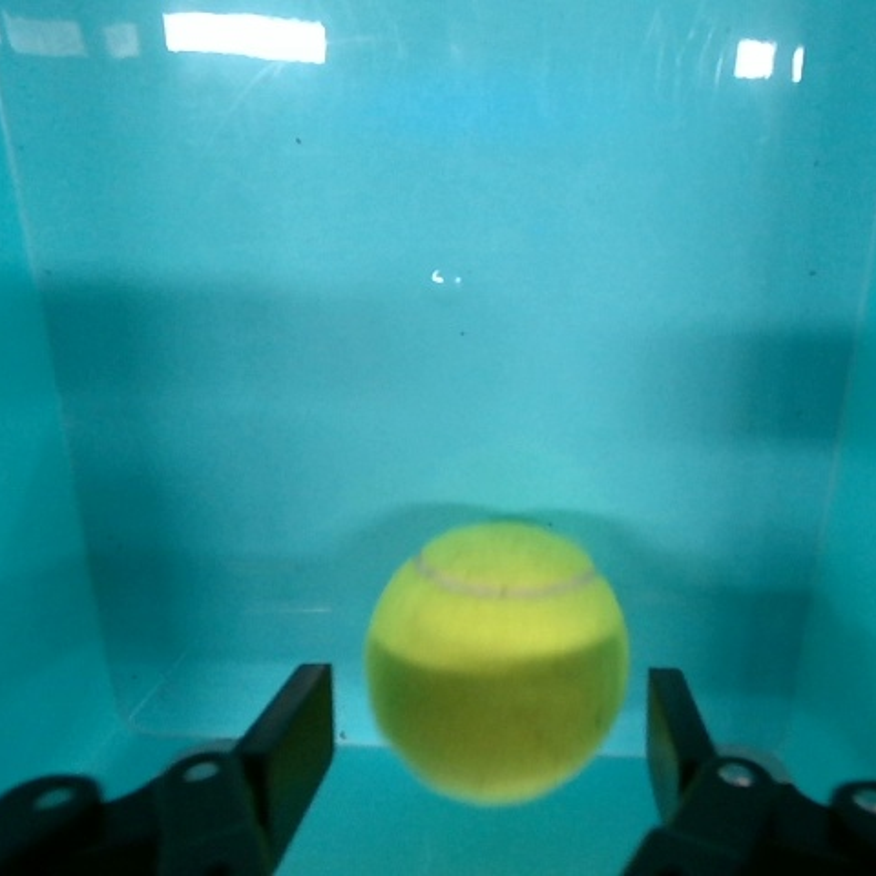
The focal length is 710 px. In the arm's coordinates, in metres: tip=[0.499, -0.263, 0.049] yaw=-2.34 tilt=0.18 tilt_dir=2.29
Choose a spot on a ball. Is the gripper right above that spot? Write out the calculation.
Ball: pixel (495, 663)
Spot straight below the gripper: (497, 671)
Gap right in the picture ≈ -0.001 m
Gap up in the picture ≈ 0.001 m
Picture right, in the arm's axes = (cos(yaw), sin(yaw)) = (cos(-2.34), sin(-2.34)) = (-0.696, -0.718)
Picture up, in the arm's axes = (-sin(yaw), cos(yaw)) = (0.718, -0.696)
Move = gap right × picture right + gap up × picture up = -0.001 × (-0.696, -0.718) + 0.001 × (0.718, -0.696) = (0.001, 0.000) m
Goal = tip + move = (0.499, -0.263) + (0.001, 0.000) = (0.500, -0.263) m
Length of the move = √(0.001² + 0.000²) = 0.001 m
Lined up (within 0.02 m)? 0.001 < 0.02, so yes
